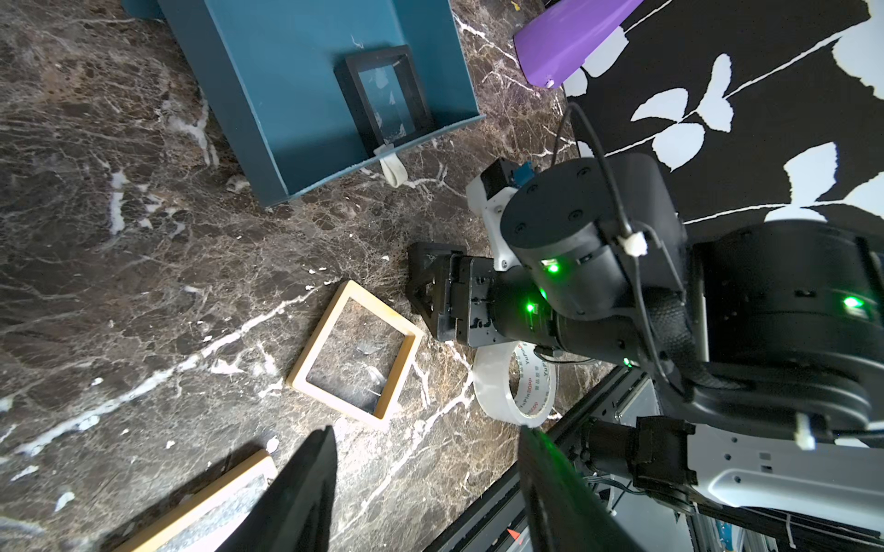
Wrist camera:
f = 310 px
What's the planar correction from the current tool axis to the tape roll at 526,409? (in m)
right by 0.109 m, down by 0.214 m
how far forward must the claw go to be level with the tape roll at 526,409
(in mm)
191 mm
